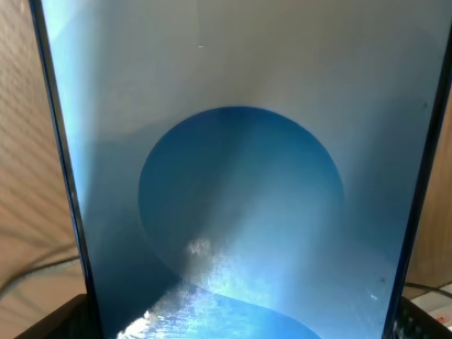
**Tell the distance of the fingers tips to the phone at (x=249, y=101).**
approx. 0.057 m

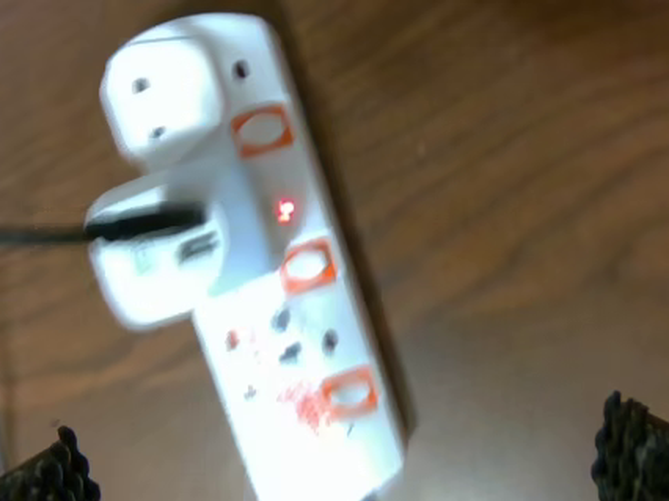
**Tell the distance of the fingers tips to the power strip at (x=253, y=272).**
approx. 0.092 m

